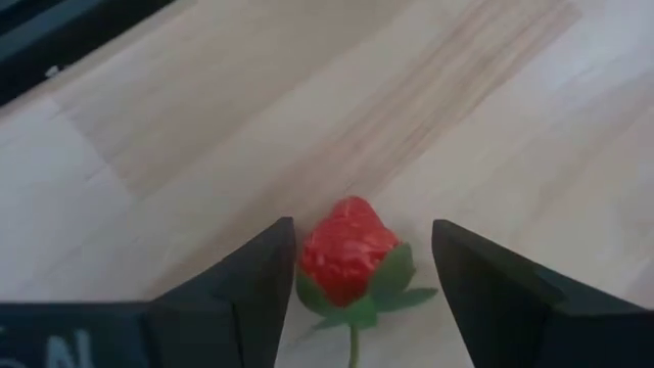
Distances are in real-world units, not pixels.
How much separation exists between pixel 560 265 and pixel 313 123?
10.9cm

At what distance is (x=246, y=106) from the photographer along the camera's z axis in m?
0.11

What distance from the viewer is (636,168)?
14.1 cm

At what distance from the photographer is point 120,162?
0.10 m

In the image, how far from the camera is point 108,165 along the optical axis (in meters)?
0.10

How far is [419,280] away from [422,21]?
0.10 meters

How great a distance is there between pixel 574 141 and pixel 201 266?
0.15 m

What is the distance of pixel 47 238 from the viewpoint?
92mm

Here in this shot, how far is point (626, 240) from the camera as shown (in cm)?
13.6

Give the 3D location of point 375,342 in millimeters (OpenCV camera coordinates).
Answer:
(16, 53, 109)

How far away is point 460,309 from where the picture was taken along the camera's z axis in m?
0.09

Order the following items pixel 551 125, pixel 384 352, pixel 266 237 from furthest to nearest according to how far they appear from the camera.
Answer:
pixel 551 125 > pixel 384 352 > pixel 266 237

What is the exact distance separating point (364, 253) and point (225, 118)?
0.06 meters

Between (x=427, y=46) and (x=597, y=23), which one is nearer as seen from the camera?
(x=427, y=46)

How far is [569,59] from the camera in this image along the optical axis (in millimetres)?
140

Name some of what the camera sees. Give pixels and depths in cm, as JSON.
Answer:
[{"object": "red strawberry", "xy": [347, 248], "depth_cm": 9.4}]

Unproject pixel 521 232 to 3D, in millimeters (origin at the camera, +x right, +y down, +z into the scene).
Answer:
(74, 19, 125)
